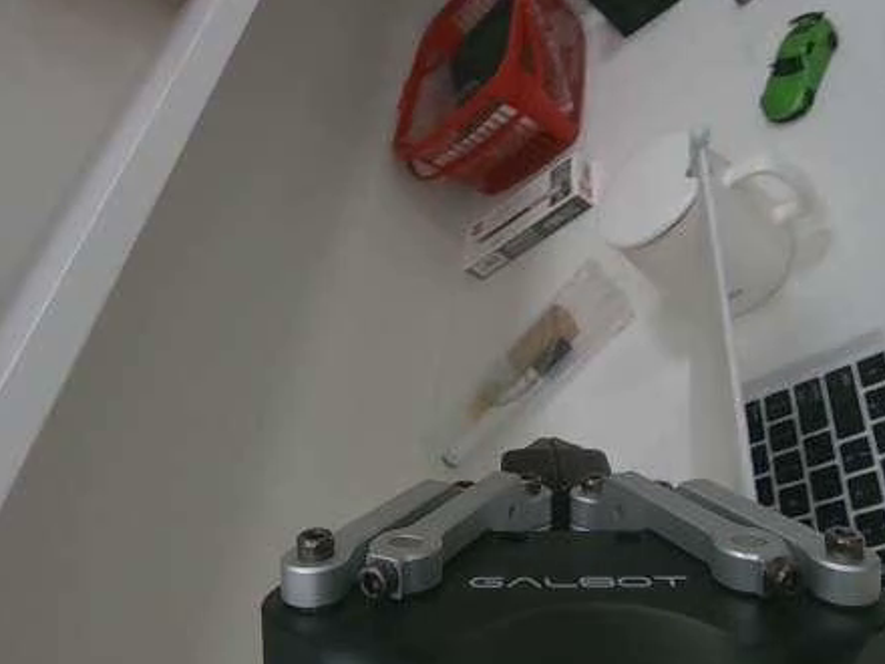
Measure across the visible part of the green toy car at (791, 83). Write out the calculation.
Physical span ≈ 8.8 cm
Edge pixels: (775, 122), (822, 13)
Span in the image = sqrt((822 - 775)^2 + (122 - 13)^2) = 119 px
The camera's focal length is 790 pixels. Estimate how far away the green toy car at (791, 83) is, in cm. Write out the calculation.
Distance from the camera = focal length * physical span / span in the image = 790 * 8.8 / 119 = 58.4 cm
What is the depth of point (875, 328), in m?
0.43
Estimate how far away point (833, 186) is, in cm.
50.4
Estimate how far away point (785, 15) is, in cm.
62.7
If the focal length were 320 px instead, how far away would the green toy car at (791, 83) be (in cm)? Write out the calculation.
Distance from the camera = focal length * physical span / span in the image = 320 * 8.8 / 119 = 23.7 cm
